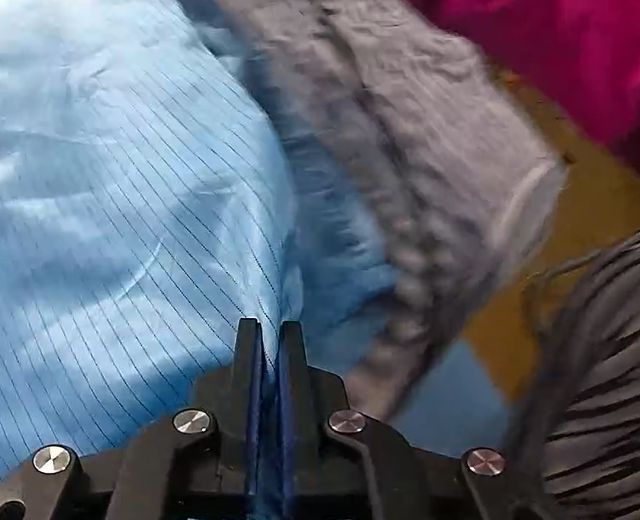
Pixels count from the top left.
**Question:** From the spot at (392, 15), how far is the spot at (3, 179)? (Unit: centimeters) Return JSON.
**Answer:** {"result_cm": 40.7}

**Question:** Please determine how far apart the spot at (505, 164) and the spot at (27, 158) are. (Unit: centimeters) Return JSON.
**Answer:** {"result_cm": 35.2}

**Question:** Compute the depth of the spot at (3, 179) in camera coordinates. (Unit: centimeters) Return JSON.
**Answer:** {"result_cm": 14.3}

